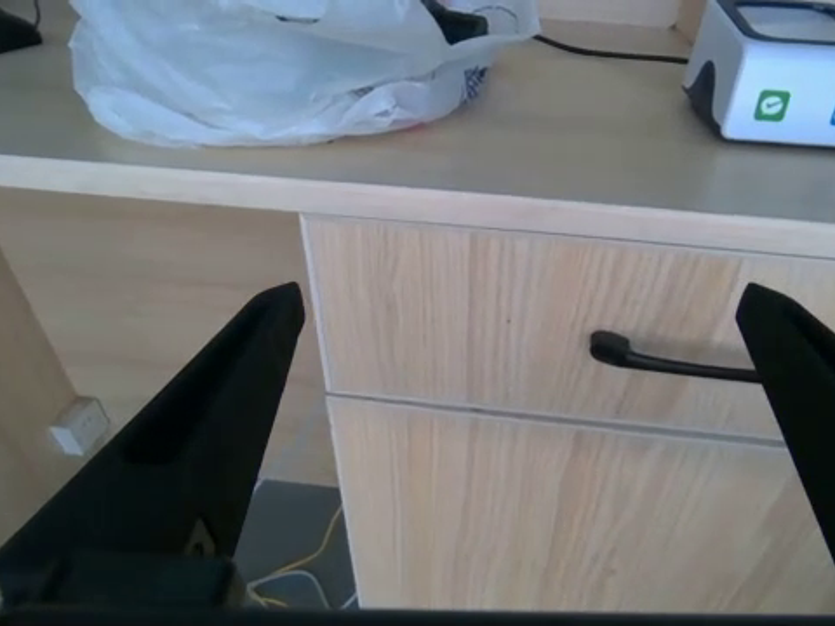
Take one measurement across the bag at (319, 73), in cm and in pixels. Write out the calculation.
Actual size ~ 23.9 cm
Opposite edges: (73, 73), (486, 73)
Size in pixels = 486 - 73 = 413 px
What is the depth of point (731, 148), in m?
0.333
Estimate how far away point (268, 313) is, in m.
0.117
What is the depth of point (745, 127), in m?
0.336
